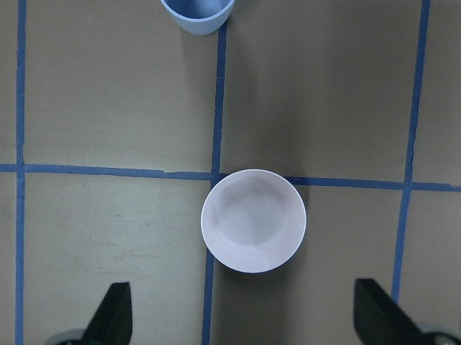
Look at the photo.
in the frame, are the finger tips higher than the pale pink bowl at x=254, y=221 no
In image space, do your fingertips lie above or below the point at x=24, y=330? above
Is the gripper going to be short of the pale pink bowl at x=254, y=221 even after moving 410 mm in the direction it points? no
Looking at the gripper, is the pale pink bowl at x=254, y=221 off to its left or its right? right
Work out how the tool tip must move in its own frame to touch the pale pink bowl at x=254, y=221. right: 38 mm, down: 56 mm, forward: 290 mm
